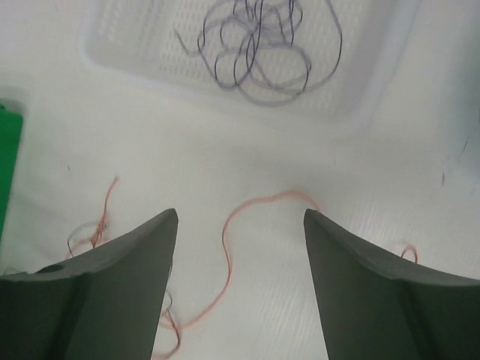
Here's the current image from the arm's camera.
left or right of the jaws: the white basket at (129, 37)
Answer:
left
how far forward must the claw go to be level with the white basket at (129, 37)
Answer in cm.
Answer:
38.6
